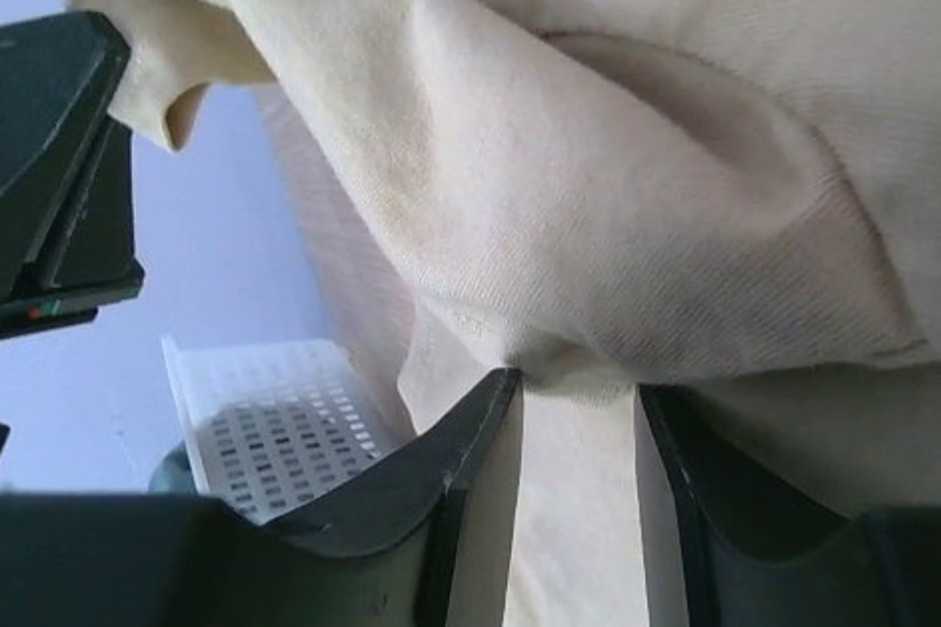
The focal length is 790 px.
Prompt: Give me the side offset to the cloth @ (810, 120), measured from the fingertips. Use centimeters. No need to be exact. Use a full sentence.
Response: The lateral shift required before the jaws line up with the cloth @ (810, 120) is 3 cm to the right.

